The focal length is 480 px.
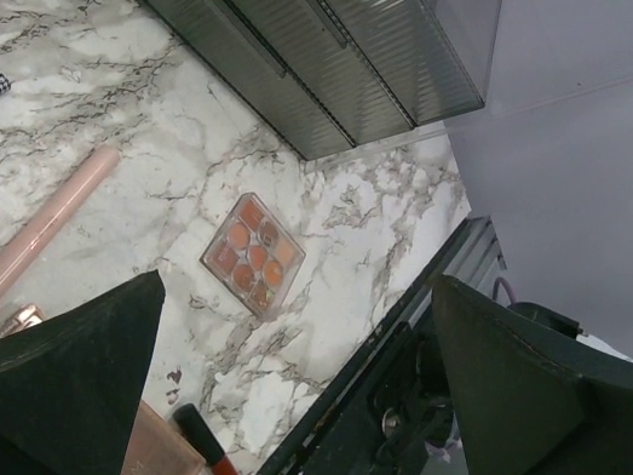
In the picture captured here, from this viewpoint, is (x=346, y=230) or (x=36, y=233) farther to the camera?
(x=346, y=230)

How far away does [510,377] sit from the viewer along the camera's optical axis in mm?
91

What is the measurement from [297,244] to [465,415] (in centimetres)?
25.5

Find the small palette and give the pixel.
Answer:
[254, 257]

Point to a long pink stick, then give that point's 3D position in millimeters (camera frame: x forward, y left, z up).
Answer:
(24, 249), at (224, 138, -5)

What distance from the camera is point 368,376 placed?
43.6 centimetres

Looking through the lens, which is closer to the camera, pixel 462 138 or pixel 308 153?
pixel 308 153

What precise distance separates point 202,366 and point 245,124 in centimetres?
17.8

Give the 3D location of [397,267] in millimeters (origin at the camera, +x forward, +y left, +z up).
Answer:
(506, -86, -31)

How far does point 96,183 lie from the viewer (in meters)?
0.255

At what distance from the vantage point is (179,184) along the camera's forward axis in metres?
0.307

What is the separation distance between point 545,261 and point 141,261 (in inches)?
23.96

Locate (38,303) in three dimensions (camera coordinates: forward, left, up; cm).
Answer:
(23.3, 13.7, -3.3)

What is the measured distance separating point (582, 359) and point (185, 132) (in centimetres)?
28.5

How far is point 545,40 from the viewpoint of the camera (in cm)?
58.0

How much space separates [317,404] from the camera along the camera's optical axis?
1.254 feet

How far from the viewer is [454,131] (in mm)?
687

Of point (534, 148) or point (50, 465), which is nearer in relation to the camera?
point (50, 465)

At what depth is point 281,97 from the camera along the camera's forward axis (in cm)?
33.8
